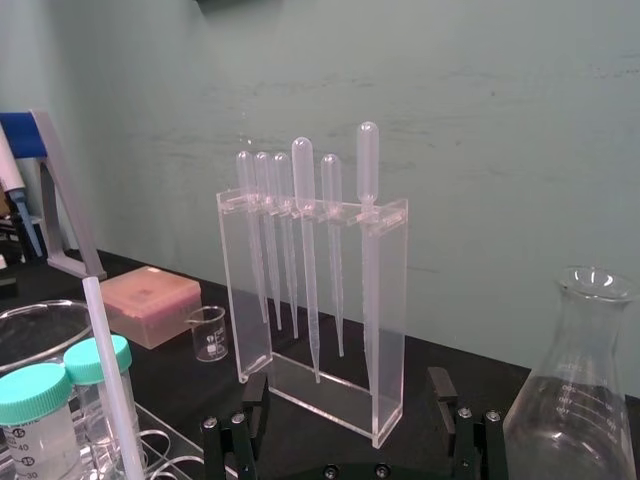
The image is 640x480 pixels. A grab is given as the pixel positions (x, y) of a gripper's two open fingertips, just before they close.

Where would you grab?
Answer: [[181, 343], [237, 331]]

